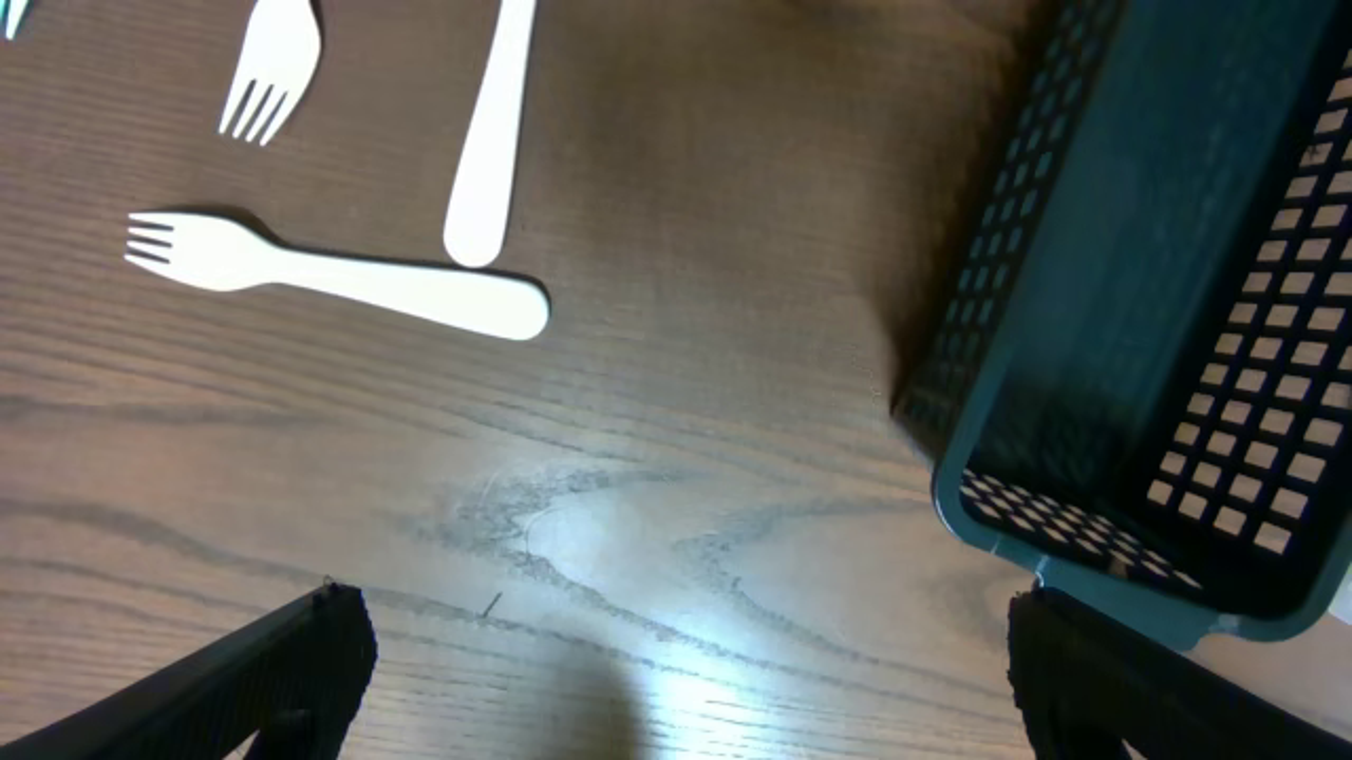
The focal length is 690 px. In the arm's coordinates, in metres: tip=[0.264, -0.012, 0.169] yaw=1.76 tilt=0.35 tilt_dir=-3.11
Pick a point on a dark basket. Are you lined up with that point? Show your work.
Dark basket: at (1124, 404)
Where the gripper would land: (652, 415)
Offset right in the image ≈ 0.194 m
Offset up in the image ≈ 0.005 m
Image right, in the arm's axes = (cos(yaw), sin(yaw)) = (cos(1.76), sin(1.76)) = (-0.188, 0.982)
Image up, in the arm's axes = (-sin(yaw), cos(yaw)) = (-0.982, -0.188)
Move = offset right · image right + offset up · image up = 0.194 · (-0.188, 0.982) + 0.005 · (-0.982, -0.188) = (-0.041, 0.190) m
New position = tip + move = (0.264, -0.012) + (-0.041, 0.190) = (0.223, 0.178) m
Length of the move = √((-0.041)² + 0.190²) = 0.194 m
Lined up (within 0.02 m)? 0.194 ≥ 0.02, so no
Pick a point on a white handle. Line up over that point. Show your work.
White handle: at (491, 305)
Where the gripper would land: (652, 415)
Offset right in the image ≈ -0.062 m
Offset up in the image ≈ 0.042 m
Image right, in the arm's axes = (cos(yaw), sin(yaw)) = (cos(1.76), sin(1.76)) = (-0.188, 0.982)
Image up, in the arm's axes = (-sin(yaw), cos(yaw)) = (-0.982, -0.188)
Move = offset right · image right + offset up · image up = -0.062 · (-0.188, 0.982) + 0.042 · (-0.982, -0.188) = (-0.030, -0.069) m
New position = tip + move = (0.264, -0.012) + (-0.030, -0.069) = (0.234, -0.081) m
Length of the move = √((-0.030)² + (-0.069)²) = 0.075 m
Lined up before the move (within 0.02 m)? 0.075 ≥ 0.02, so no
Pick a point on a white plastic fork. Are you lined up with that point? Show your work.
White plastic fork: at (279, 55)
Where the gripper would land: (652, 415)
Offset right in the image ≈ -0.137 m
Offset up in the image ≈ 0.133 m
Image right, in the arm's axes = (cos(yaw), sin(yaw)) = (cos(1.76), sin(1.76)) = (-0.188, 0.982)
Image up, in the arm's axes = (-sin(yaw), cos(yaw)) = (-0.982, -0.188)
Move = offset right · image right + offset up · image up = -0.137 · (-0.188, 0.982) + 0.133 · (-0.982, -0.188) = (-0.105, -0.160) m
New position = tip + move = (0.264, -0.012) + (-0.105, -0.160) = (0.159, -0.172) m
Length of the move = √((-0.105)² + (-0.160)²) = 0.191 m
Lined up (within 0.02 m)? 0.191 ≥ 0.02, so no
